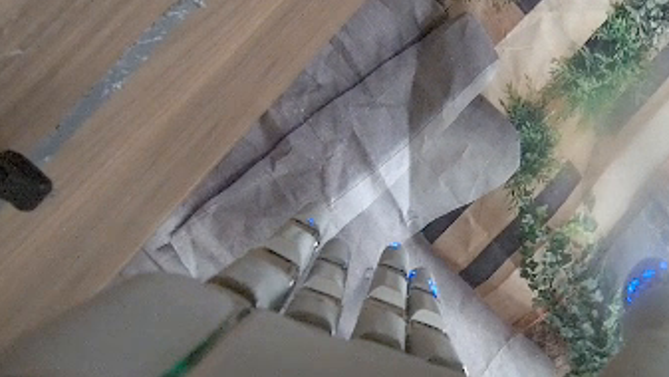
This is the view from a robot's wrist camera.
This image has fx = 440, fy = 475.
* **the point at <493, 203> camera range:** 52.9 cm
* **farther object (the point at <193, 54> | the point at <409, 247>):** the point at <409, 247>
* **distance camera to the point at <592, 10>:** 54.9 cm
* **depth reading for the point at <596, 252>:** 51.2 cm
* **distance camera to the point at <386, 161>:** 54.8 cm
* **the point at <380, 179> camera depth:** 54.5 cm
